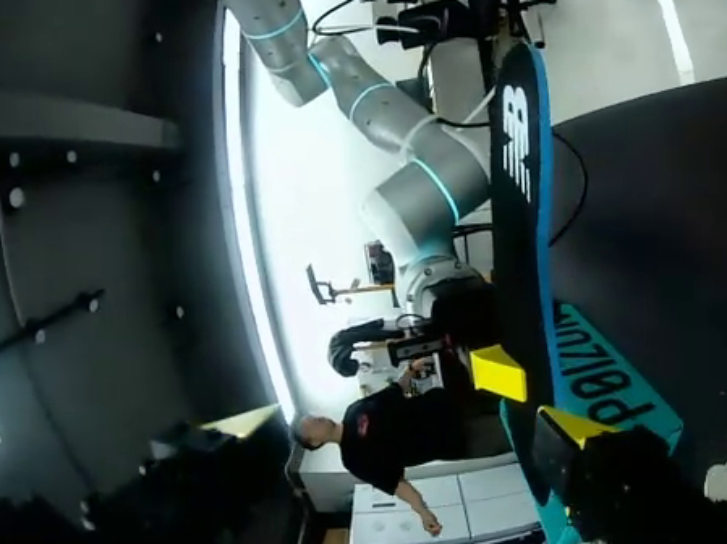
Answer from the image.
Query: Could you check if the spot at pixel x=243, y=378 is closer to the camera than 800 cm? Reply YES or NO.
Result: YES.
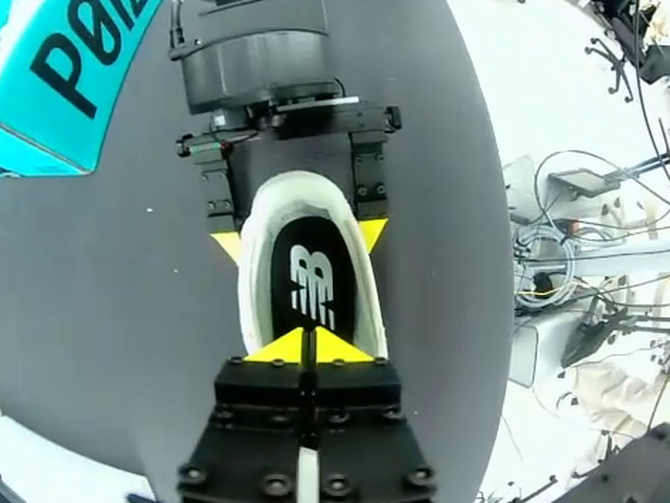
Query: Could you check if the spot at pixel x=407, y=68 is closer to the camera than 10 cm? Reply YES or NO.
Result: NO.
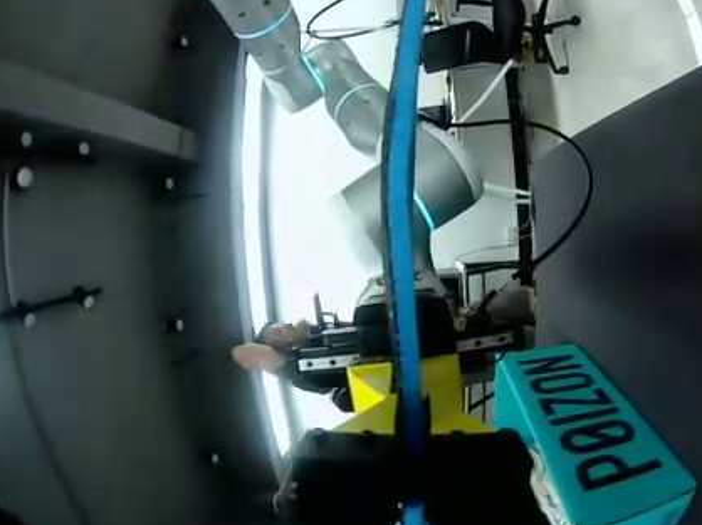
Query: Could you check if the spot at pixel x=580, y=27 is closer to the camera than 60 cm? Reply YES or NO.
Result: NO.
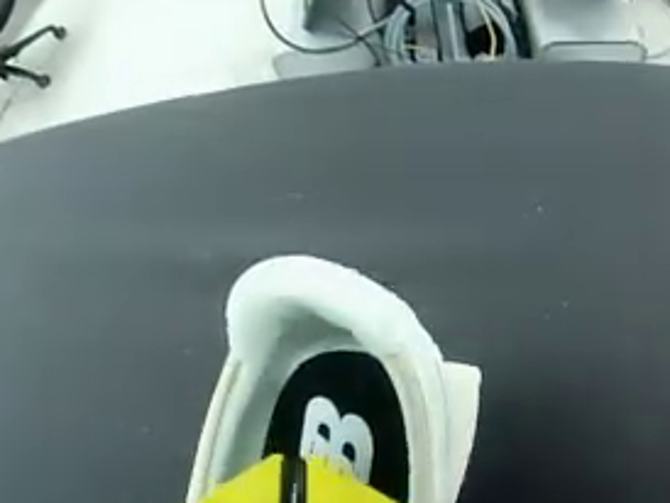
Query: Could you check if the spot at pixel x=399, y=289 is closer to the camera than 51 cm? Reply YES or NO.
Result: YES.
